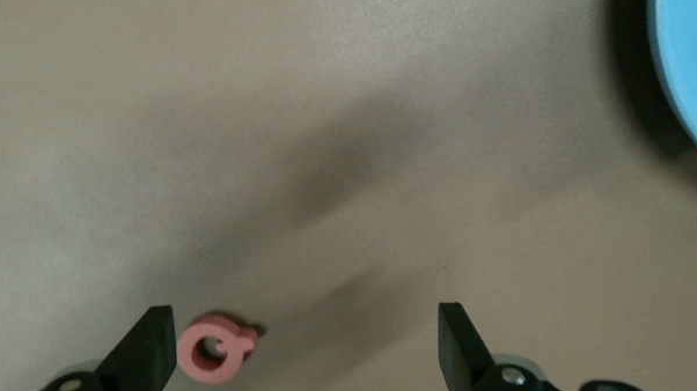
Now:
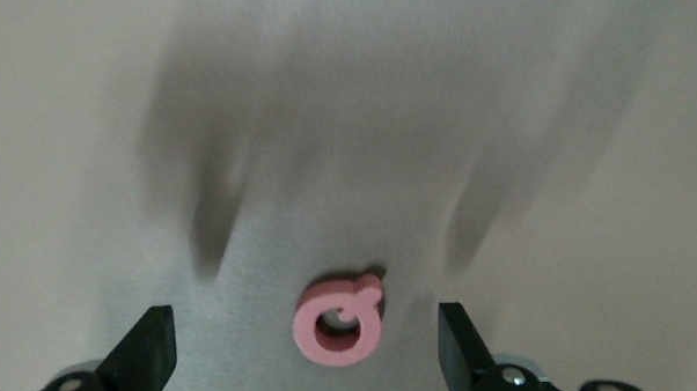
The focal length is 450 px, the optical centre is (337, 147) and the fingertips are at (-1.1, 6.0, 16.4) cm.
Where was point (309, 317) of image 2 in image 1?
[197, 334]
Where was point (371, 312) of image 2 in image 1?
[238, 354]
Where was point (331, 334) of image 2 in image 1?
[203, 355]
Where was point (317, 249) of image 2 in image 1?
[230, 292]
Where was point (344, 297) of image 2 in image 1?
[227, 335]
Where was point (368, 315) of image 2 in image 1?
[236, 355]
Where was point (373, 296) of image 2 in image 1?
[247, 345]
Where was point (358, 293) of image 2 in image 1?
[238, 337]
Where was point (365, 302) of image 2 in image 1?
[239, 346]
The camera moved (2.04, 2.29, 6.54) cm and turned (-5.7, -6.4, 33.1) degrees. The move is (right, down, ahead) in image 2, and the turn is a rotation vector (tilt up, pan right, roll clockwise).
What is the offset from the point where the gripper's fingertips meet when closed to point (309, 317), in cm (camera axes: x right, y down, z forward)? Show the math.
Same point in image 1: (197, 334)
Lens distortion: small
Without the rotation = (197, 334) rotated by (5.7, 6.4, -33.1) degrees = (357, 313)
Disparity in x = 357 - 309 = 48 px
Pixels from centre = 357 - 337 = 20 px
Depth = (focal length * move right - pixels from centre * move ahead) / disparity = (450 * 2.04 - 20 * 6.54) / 48 = (918 - 130.8) / 48 = 787.2 / 48 = 16.4 cm
Right of the camera = (x - centre x) * depth / focal length = (309 - 337) * 16.4 / 450 = -1.0 cm
Down from the camera = (y - centre y) * depth / focal length = (317 - 147) * 16.4 / 450 = 6.2 cm
Offset = (right, down, depth) - fingertips = (-1.0, 6.2, 16.4) - (-1.1, 6.0, 16.4) = (0.1, 0.2, 0.0) cm
If I closed now, would that point be between the fingertips? yes
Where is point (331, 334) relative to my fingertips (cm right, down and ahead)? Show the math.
Same point in image 1: (203, 355)
Lens distortion: small
Without the rotation = (203, 355) rotated by (5.7, 6.4, -33.1) degrees = (373, 326)
Disparity in x = 373 - 331 = 42 px
Pixels from centre = 373 - 337 = 36 px
Depth = (focal length * move right - pixels from centre * move ahead) / disparity = (450 * 2.04 - 36 * 6.54) / 42 = (918 - 235.44) / 42 = 682.56 / 42 = 16.3 cm
Right of the camera = (x - centre x) * depth / focal length = (331 - 337) * 16.3 / 450 = -0.2 cm
Down from the camera = (y - centre y) * depth / focal length = (334 - 147) * 16.3 / 450 = 6.8 cm
Offset = (right, down, depth) - fingertips = (-0.2, 6.8, 16.3) - (-1.1, 6.0, 16.4) = (0.9, 0.8, -0.1) cm
If I closed now, would that point be between the fingertips? yes
